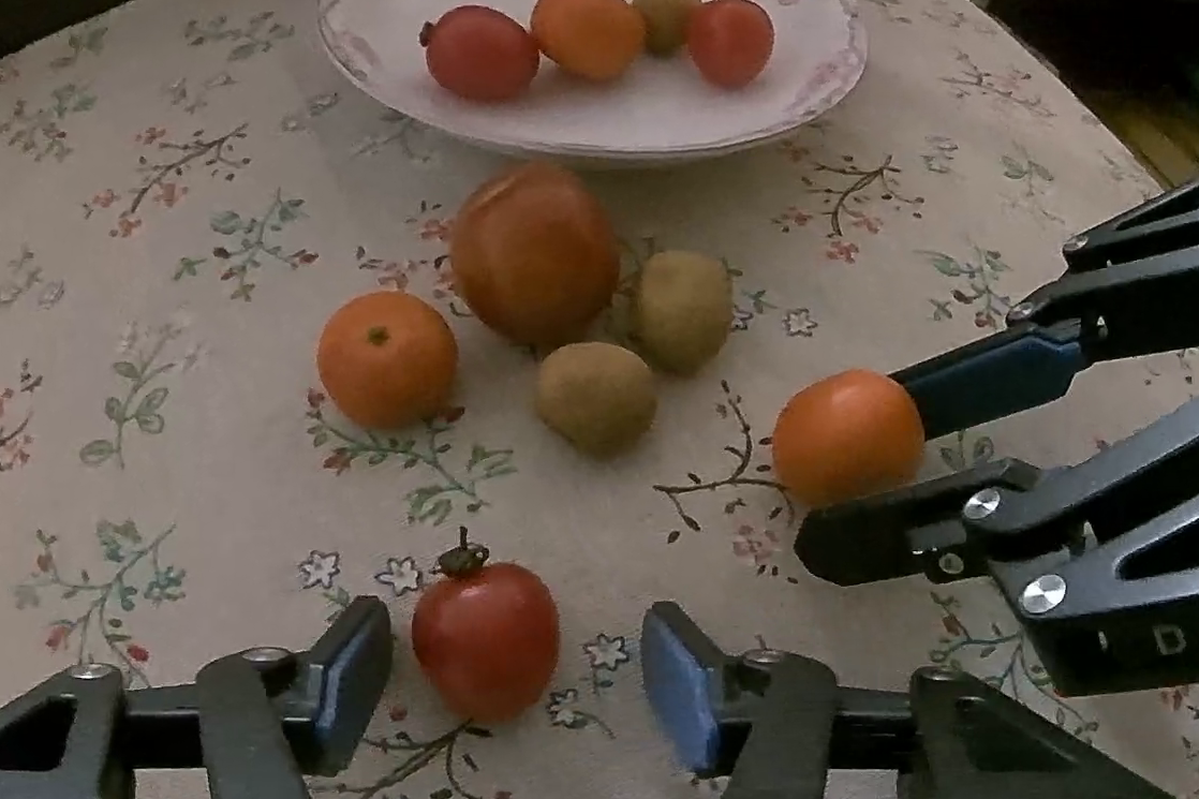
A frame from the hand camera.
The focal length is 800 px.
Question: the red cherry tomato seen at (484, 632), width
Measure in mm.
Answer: 29

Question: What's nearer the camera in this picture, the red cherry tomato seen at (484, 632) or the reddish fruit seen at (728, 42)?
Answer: red cherry tomato

